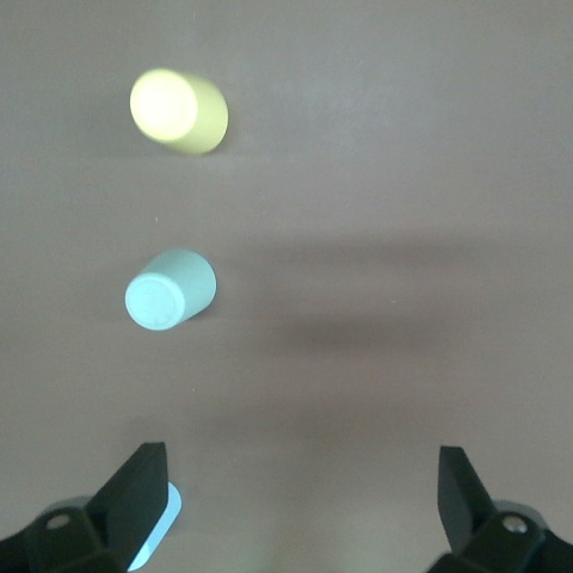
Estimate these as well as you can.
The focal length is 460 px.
From the camera's view, does the yellow cup at pixel column 180, row 112 add to the count of things on the gripper's left side? -> yes
Moving your eyes downward from the top of the picture, which do you hit first: the yellow cup at pixel column 180, row 112 or the light blue cup at pixel column 174, row 287? -> the yellow cup
If I push the yellow cup at pixel column 180, row 112 from its right side, will it move away from the centre or toward the centre of the photo? -> away from the centre
